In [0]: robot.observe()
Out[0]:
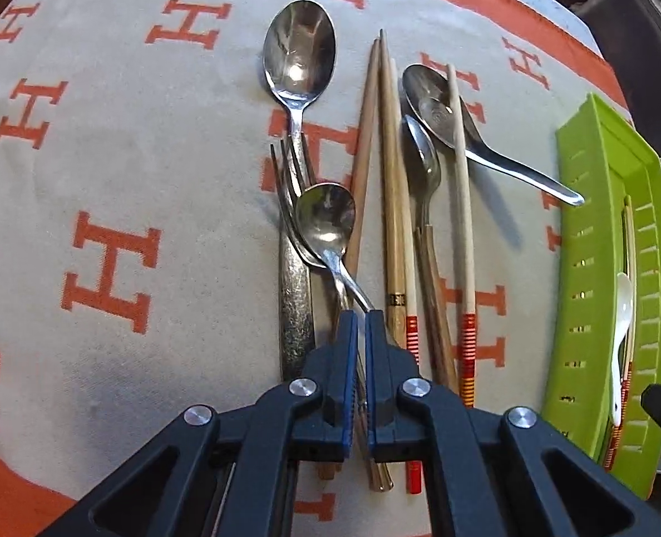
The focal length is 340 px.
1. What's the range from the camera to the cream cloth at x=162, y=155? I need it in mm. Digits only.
141
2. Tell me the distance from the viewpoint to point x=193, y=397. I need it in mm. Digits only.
128
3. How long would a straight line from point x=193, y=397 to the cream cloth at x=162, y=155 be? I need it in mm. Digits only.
107
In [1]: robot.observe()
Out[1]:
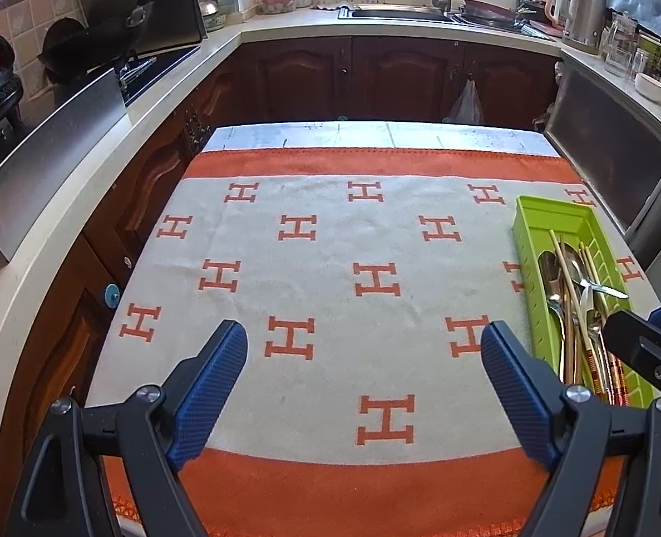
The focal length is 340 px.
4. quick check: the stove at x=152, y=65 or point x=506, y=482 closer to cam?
point x=506, y=482
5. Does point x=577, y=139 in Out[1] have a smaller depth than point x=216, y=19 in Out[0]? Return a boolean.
False
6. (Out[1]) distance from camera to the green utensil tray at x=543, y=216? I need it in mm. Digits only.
377
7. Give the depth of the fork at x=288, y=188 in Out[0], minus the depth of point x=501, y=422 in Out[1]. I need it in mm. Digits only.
-102
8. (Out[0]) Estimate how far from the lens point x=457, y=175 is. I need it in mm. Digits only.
175
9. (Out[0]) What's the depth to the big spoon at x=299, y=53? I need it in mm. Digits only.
148
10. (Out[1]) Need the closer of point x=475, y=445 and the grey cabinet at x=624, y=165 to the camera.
point x=475, y=445
